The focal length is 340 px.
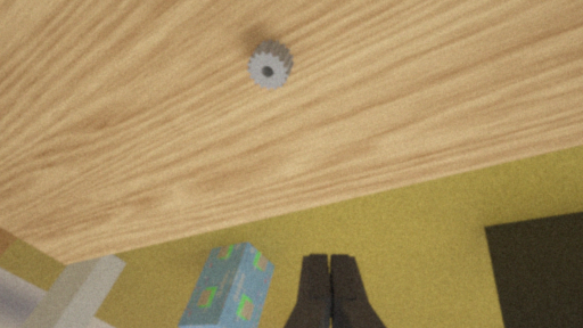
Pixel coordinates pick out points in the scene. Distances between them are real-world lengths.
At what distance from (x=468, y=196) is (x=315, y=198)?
127.7cm

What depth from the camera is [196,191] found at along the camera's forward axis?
39.7cm

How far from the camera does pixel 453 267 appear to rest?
178.9 centimetres

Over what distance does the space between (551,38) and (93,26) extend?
12.53 inches

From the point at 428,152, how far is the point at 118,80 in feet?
0.896

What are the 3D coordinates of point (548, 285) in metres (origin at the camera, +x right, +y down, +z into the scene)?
(0.934, 0.440, 1.220)

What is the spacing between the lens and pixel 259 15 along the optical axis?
232mm

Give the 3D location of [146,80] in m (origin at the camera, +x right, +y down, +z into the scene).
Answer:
(-0.124, -0.072, 0.296)

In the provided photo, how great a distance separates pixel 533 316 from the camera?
1.183 m

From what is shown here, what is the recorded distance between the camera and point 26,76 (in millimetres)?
327

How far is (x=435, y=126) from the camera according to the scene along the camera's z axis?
261 millimetres

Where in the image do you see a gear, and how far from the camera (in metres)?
(272, 58), 0.231 metres

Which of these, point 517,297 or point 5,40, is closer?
point 5,40

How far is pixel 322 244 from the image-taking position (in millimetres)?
1920

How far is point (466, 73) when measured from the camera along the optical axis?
226mm

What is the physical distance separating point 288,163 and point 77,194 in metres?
0.316
